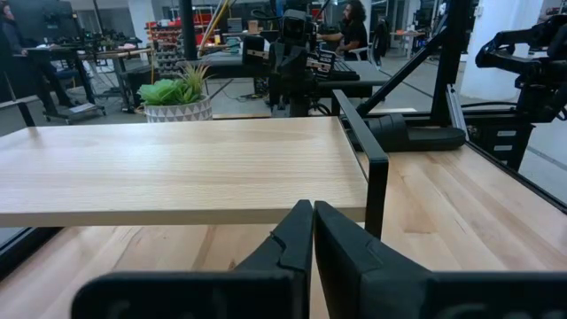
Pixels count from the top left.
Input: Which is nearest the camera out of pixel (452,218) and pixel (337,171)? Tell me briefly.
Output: That would be pixel (337,171).
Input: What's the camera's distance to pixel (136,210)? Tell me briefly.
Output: 20.2 centimetres, roughly.
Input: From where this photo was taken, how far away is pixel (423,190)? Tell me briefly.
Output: Pixel (423,190) sits about 47.2 centimetres away.
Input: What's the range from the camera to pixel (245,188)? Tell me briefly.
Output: Estimated at 21.9 centimetres.
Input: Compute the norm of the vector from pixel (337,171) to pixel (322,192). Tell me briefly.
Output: Straight line: 3.5 centimetres.
